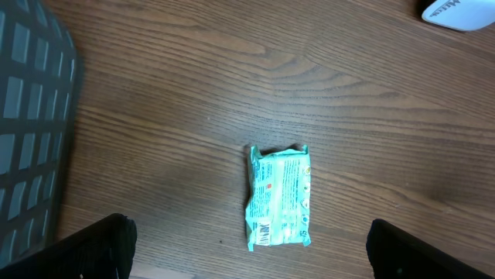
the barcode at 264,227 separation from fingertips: 20.6 cm.
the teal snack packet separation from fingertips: 20.1 cm.
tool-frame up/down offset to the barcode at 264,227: Down: 14.5 cm.
